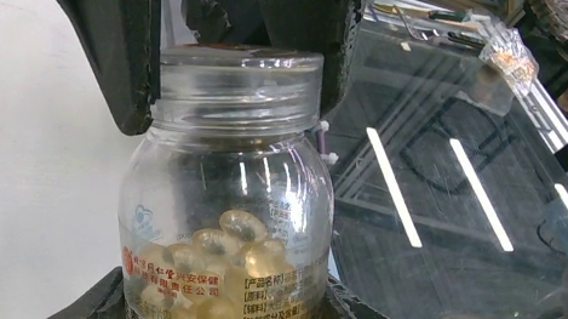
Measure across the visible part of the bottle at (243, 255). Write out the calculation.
Physical span: about 4.7 cm
Edge pixels: (122, 255), (327, 255)
Span in the image = 327 - 122 = 205 px
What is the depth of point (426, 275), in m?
0.399
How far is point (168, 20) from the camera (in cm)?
47.7
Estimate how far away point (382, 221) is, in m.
0.418
